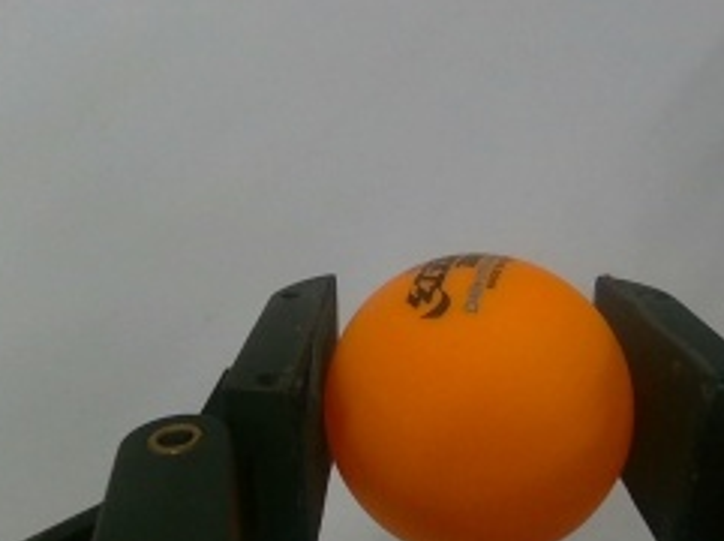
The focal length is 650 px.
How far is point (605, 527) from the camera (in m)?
0.216
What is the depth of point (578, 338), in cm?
8.3
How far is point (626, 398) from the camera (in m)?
0.087
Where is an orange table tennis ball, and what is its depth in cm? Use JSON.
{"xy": [482, 395], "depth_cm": 7.7}
